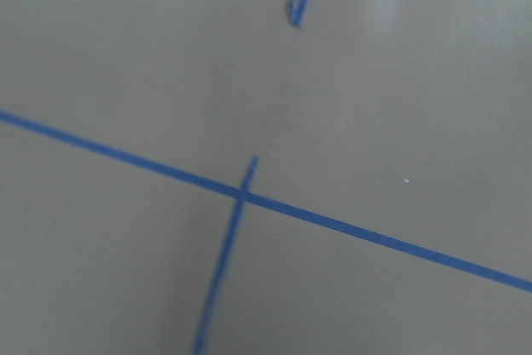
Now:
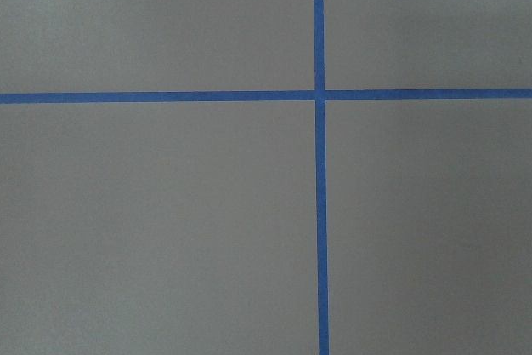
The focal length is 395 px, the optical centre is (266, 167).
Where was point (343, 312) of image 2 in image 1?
out of view
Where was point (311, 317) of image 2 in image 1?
out of view
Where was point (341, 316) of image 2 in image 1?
out of view
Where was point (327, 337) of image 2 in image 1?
out of view
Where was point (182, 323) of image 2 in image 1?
out of view
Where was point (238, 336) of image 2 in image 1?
out of view
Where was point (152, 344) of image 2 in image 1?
out of view
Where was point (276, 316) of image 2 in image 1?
out of view
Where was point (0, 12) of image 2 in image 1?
out of view
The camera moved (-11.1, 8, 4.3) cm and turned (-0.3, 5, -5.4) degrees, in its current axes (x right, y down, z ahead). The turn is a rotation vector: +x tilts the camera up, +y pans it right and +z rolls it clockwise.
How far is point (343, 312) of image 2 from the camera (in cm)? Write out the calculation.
In image 1: out of view, so can't triangulate
Estimated depth ~ 38.8 cm
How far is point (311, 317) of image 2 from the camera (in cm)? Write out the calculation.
In image 1: out of view, so can't triangulate
Estimated depth ~ 38.7 cm
